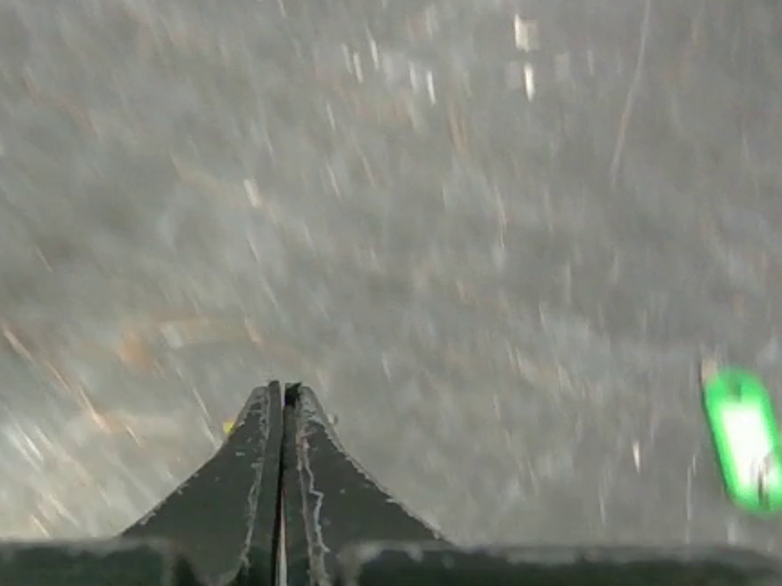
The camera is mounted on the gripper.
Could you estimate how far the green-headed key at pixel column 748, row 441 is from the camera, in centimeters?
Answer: 27.1 centimeters
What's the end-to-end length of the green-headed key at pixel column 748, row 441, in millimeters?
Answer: 52 millimeters
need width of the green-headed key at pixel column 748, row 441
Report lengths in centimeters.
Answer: 2.4 centimeters
